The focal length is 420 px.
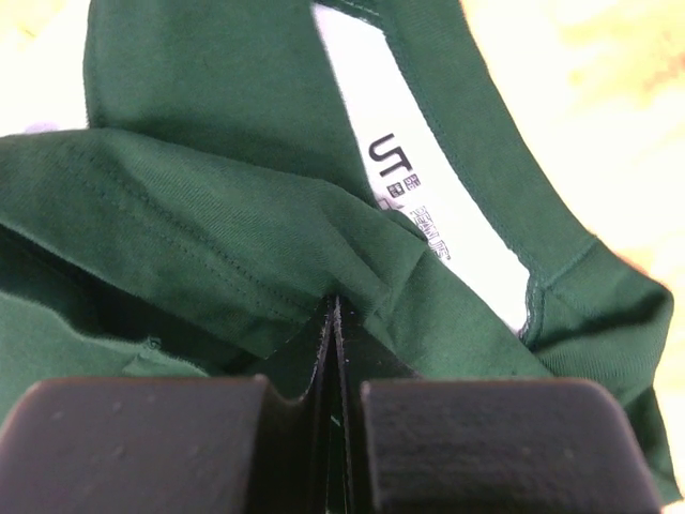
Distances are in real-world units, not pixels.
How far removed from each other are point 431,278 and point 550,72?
0.07 meters

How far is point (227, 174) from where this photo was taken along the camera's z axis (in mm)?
121

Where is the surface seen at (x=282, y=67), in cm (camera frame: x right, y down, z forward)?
(-1.7, -5.7, 12.5)

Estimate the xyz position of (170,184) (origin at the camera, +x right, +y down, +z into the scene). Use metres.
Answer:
(-0.049, -0.021, 0.121)

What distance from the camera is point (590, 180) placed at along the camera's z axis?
0.450ft

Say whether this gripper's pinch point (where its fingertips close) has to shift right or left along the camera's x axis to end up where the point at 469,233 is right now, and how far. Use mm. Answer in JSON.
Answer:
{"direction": "right", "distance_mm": 46}

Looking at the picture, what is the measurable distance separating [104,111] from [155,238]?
41 millimetres

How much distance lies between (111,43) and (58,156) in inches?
1.45

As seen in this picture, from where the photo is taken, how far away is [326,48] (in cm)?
12.5

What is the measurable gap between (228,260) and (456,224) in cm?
7.6

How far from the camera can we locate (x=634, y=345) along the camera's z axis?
0.15 m

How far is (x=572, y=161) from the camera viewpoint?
0.14 m

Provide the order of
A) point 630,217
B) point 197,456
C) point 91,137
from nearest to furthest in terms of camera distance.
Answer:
point 197,456 < point 91,137 < point 630,217

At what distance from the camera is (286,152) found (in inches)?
5.14

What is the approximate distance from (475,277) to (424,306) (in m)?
0.02

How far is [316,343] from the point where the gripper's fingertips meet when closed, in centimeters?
4.7

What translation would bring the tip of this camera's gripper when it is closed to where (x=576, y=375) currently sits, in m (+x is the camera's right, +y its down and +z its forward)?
(0.091, 0.025, 0.006)

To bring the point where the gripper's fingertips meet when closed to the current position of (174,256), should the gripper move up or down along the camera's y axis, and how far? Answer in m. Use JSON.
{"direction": "up", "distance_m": 0.020}

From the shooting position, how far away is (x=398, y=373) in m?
0.08

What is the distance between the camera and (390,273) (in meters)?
0.14

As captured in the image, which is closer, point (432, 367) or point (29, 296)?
point (29, 296)

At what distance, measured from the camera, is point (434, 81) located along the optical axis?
5.02 inches

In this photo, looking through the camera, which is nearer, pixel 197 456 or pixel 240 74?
pixel 197 456

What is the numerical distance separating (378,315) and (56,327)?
4.11 inches

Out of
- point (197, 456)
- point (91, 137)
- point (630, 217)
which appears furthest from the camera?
point (630, 217)

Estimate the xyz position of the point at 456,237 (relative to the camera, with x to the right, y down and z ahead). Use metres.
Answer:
(0.041, -0.006, 0.142)

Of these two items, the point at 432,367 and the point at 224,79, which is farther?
the point at 432,367
